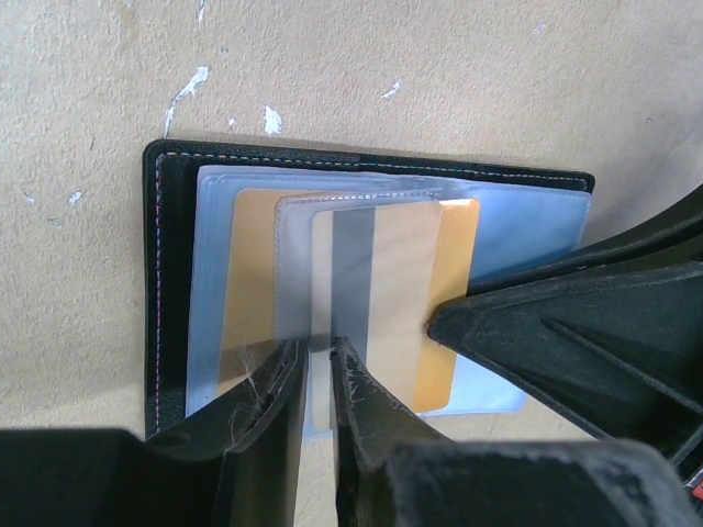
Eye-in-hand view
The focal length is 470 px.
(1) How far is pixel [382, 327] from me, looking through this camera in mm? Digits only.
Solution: 159
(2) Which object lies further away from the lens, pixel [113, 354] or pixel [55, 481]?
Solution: pixel [113, 354]
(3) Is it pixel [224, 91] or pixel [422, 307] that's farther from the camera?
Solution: pixel [422, 307]
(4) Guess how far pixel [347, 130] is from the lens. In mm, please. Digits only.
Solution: 137
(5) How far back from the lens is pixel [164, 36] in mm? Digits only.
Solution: 109
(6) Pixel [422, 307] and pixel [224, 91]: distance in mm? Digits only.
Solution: 92
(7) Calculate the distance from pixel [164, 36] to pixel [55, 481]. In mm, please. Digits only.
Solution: 107
